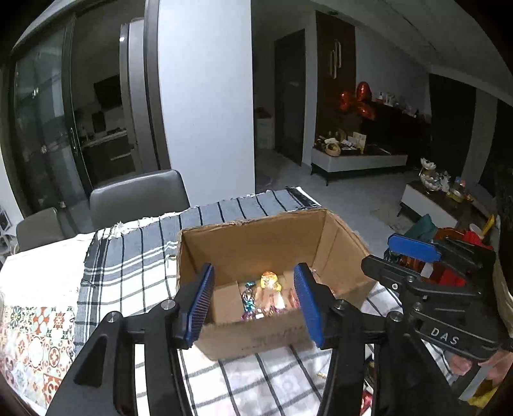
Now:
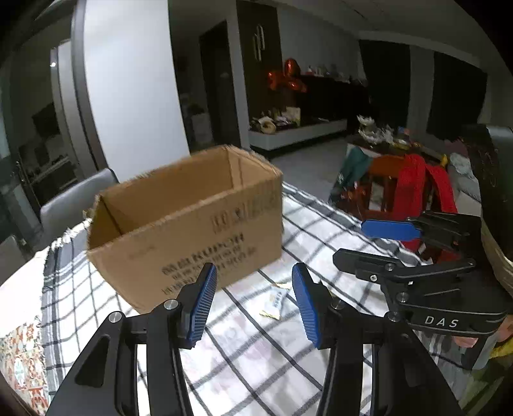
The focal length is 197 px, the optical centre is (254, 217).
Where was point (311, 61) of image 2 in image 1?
[382, 88]
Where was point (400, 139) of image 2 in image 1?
[455, 189]
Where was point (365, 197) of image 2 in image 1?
[420, 264]
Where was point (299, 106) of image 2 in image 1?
[365, 133]
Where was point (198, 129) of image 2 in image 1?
[261, 133]
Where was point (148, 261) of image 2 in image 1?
[245, 335]
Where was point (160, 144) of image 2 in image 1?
[226, 145]
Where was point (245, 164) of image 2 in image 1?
[343, 238]
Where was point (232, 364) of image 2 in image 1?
[283, 412]
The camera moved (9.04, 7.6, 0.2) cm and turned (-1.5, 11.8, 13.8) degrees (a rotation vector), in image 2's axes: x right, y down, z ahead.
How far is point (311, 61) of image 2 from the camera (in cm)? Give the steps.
In image 1: (382, 88)
Lens distortion: too large to triangulate
Depth by eye ≈ 232.8 cm
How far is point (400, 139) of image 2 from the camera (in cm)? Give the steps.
In image 1: (455, 189)
Lens distortion: too large to triangulate
Depth by eye ≈ 172.4 cm
